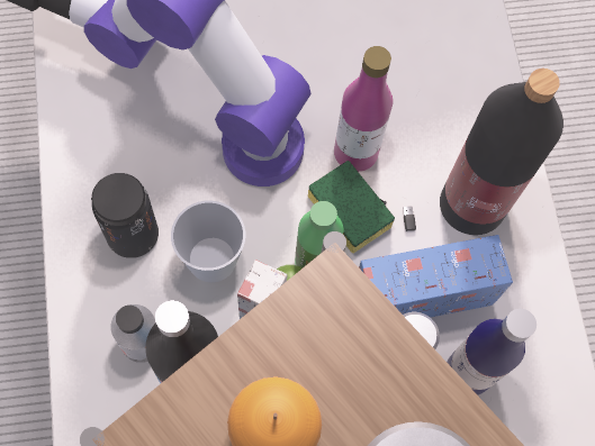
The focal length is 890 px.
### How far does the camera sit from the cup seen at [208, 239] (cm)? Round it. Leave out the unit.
114

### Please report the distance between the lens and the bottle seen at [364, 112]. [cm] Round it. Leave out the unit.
105

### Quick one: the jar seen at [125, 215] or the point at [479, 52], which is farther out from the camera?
point at [479, 52]

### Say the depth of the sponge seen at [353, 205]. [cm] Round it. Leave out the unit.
113

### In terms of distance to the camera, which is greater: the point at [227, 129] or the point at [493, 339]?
point at [227, 129]

